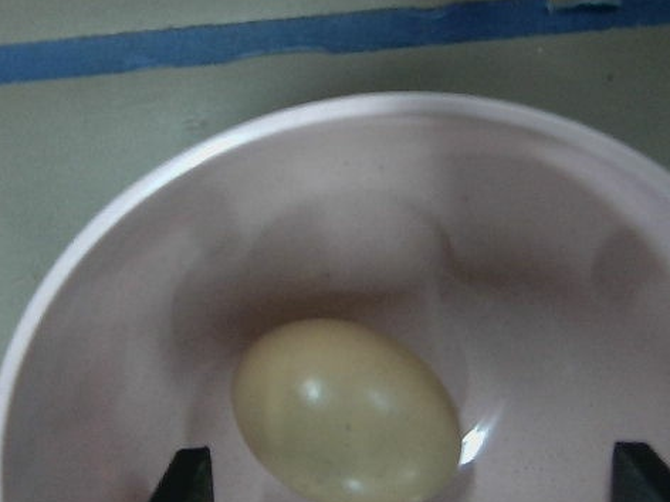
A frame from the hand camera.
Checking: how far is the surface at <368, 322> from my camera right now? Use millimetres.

Approx. 177 mm.

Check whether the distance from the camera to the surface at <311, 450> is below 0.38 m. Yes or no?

Yes.

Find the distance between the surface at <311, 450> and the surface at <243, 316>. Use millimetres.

Approx. 39 mm.

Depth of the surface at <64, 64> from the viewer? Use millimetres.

Approx. 171 mm.

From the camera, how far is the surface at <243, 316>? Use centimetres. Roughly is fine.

Approx. 17 cm.

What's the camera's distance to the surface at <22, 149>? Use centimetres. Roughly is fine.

Approx. 18 cm.

